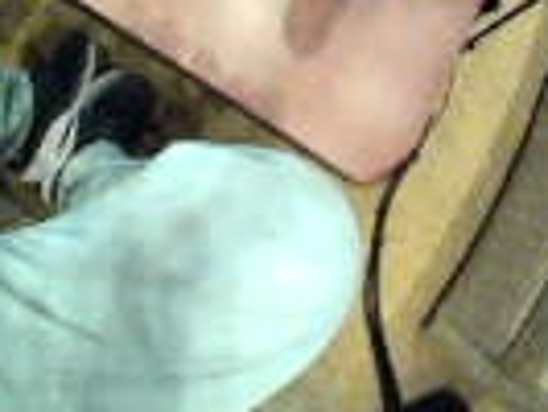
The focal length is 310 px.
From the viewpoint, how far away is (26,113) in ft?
1.46

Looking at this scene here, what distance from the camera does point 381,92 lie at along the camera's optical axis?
10.19 inches

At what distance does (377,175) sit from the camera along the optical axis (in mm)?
280

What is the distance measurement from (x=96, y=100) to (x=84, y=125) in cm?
5.2

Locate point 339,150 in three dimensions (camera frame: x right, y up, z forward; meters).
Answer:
(0.057, 0.046, 0.264)

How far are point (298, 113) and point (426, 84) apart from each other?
0.13 m

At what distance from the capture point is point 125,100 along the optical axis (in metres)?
0.52

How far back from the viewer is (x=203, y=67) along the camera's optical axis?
21.8cm

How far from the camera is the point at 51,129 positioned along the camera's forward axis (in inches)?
18.91

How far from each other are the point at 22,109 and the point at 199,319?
0.55 m

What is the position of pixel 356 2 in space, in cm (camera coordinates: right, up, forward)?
(7.8, 17.0, 23.0)

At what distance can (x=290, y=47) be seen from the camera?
229mm

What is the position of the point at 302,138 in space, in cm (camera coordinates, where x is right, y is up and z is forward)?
(2.4, 5.5, 25.3)

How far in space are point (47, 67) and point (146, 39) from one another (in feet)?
1.44

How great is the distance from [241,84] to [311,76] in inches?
2.31

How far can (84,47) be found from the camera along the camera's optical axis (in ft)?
1.52

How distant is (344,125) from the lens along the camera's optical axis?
0.26 meters
